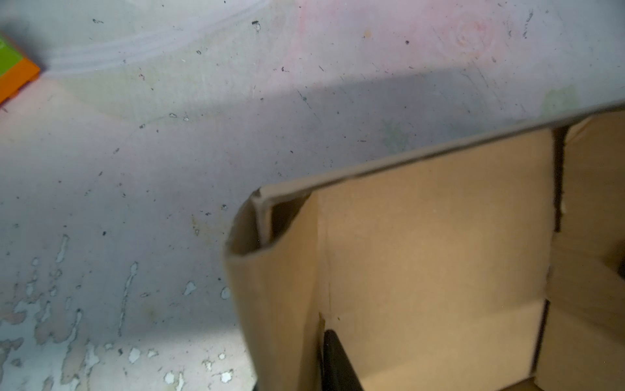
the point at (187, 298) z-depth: 14 centimeters.
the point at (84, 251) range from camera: 14 centimeters.
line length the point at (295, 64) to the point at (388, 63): 7 centimeters.
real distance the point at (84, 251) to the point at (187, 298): 7 centimeters.
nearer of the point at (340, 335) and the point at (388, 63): The point at (340, 335).
